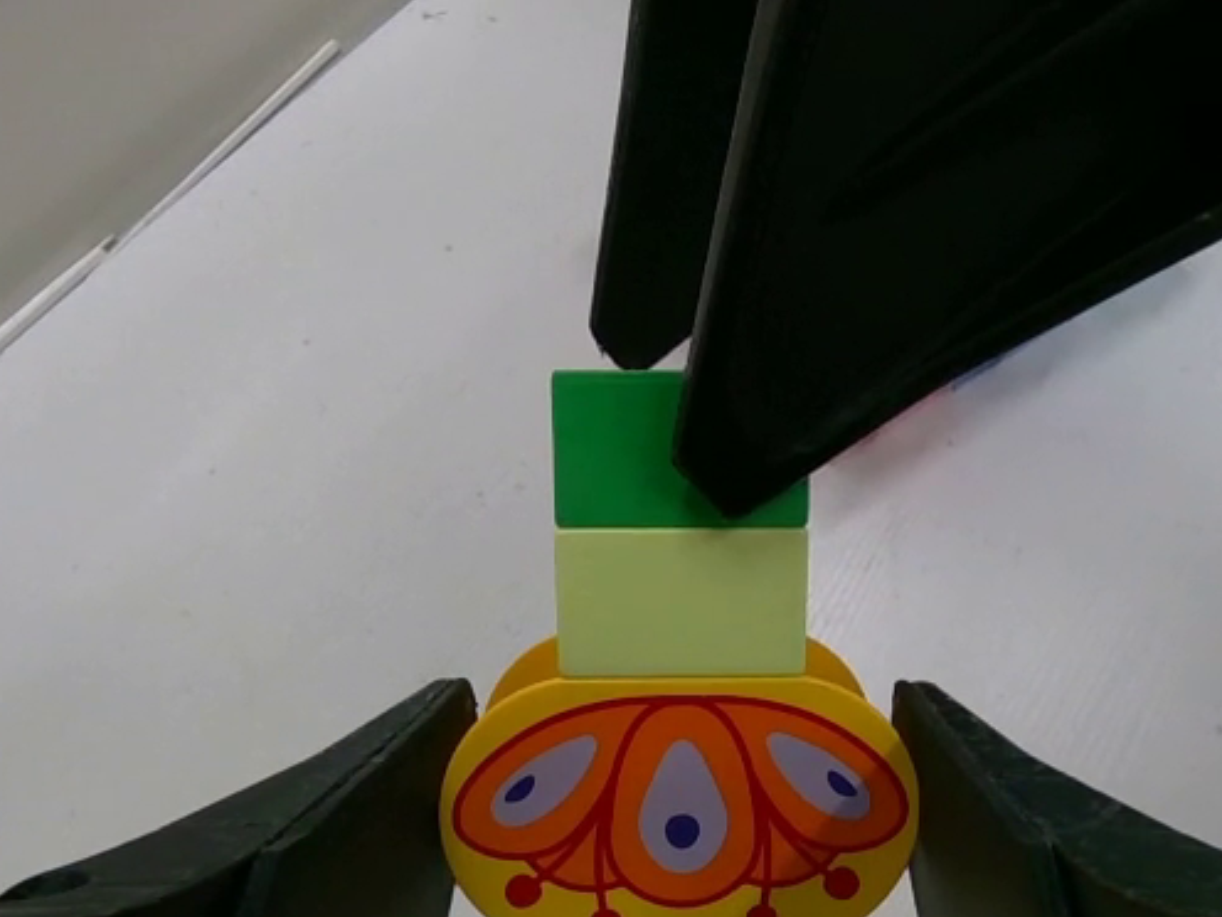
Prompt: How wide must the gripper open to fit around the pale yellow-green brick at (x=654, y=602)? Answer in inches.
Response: 0.7 in.

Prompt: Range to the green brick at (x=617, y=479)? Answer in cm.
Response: 11.7 cm.

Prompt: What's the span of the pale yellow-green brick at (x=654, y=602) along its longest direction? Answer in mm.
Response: 30 mm.

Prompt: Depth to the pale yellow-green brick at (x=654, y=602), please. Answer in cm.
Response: 11.9 cm.

